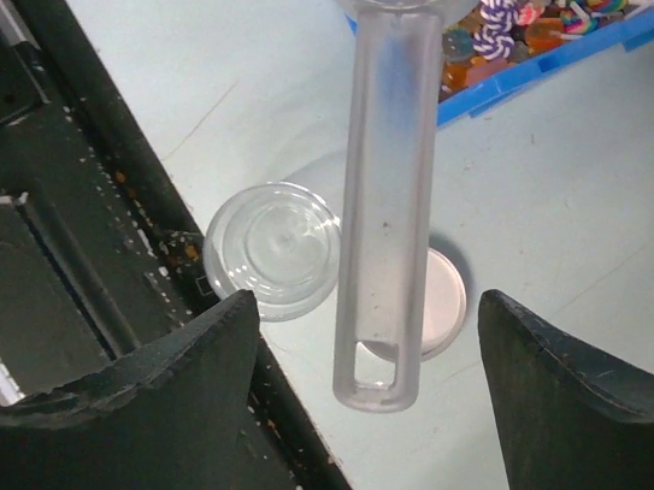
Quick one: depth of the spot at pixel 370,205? 143 mm from the camera.
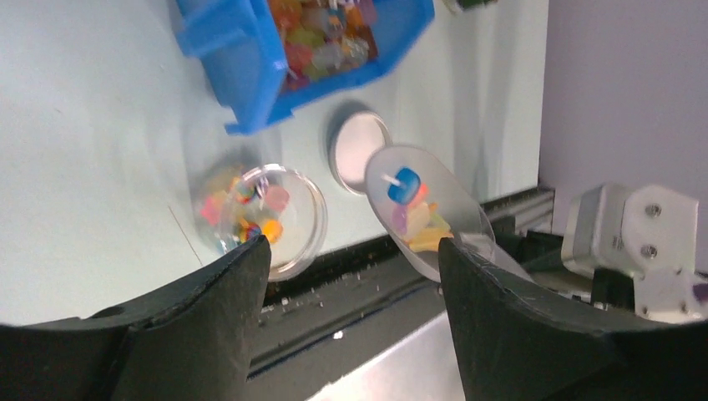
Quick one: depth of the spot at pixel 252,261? 125 mm from the camera.
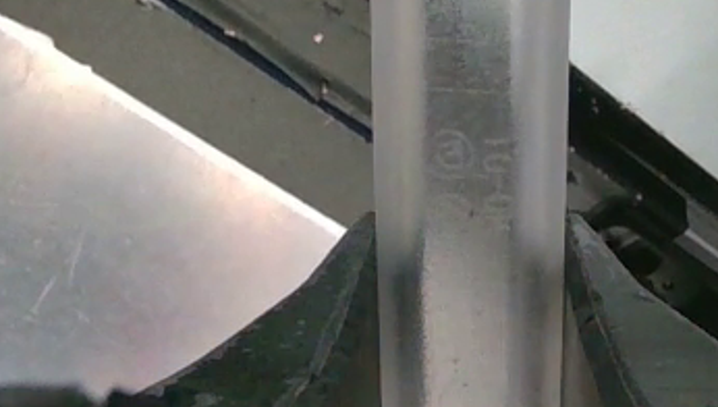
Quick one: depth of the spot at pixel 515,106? 110 mm from the camera.
